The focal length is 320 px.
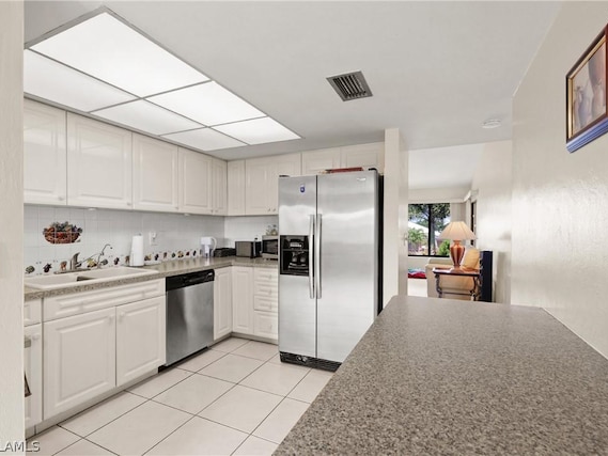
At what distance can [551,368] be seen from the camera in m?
0.79

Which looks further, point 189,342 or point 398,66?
point 189,342

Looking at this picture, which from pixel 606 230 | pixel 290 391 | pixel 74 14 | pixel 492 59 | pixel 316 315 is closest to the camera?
pixel 606 230

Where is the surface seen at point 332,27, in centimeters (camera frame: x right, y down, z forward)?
(13, -93, 146)

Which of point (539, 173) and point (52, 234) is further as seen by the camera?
point (52, 234)

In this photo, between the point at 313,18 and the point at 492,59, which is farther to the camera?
the point at 492,59

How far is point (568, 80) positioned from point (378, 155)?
219 centimetres

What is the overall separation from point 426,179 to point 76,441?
23.8ft

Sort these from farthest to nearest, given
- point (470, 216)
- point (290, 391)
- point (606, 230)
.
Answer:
point (470, 216), point (290, 391), point (606, 230)

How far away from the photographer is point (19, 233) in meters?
1.09

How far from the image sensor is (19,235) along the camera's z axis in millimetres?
1093

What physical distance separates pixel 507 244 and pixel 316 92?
302cm

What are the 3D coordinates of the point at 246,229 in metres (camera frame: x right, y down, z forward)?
(-0.78, 0.01, 4.27)

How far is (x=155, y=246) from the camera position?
342cm

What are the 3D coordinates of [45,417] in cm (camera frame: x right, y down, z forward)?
(-157, 115, 193)

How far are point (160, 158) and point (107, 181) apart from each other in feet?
2.07

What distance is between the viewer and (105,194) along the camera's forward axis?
2632mm

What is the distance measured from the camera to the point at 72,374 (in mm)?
2065

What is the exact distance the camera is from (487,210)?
17.1ft

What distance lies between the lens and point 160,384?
8.40 feet

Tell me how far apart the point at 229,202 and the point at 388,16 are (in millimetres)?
3098

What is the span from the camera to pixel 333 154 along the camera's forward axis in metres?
3.47

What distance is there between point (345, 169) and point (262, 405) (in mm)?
2164
